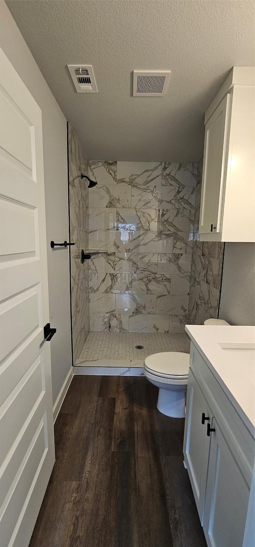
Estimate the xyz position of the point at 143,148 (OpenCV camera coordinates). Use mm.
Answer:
(173, -1341, 2604)

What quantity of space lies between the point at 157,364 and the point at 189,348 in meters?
1.19

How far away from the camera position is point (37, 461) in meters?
1.16

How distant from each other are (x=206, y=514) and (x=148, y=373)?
0.93 meters

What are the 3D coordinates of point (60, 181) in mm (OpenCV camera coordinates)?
(-522, -720, 1896)

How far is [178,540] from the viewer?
113 centimetres

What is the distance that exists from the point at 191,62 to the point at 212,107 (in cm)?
41

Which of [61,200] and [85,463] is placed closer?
[85,463]

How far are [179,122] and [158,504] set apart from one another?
2563 mm

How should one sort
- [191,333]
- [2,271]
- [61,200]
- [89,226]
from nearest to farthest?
[2,271], [191,333], [61,200], [89,226]

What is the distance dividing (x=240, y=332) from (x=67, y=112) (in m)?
1.96

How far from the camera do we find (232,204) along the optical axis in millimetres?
1425

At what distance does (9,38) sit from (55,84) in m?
0.47

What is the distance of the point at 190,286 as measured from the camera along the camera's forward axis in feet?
10.8

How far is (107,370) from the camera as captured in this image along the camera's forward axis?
2.49 meters

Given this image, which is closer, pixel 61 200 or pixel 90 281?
pixel 61 200

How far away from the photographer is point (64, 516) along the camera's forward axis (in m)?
1.22

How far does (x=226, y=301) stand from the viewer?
1989 mm

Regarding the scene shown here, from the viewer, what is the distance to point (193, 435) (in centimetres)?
125

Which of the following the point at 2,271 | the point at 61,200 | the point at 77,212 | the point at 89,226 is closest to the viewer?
the point at 2,271

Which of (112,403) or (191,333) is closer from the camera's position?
(191,333)

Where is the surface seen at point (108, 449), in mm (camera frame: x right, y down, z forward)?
(-125, 1164, 1604)

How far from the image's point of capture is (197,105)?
172 cm
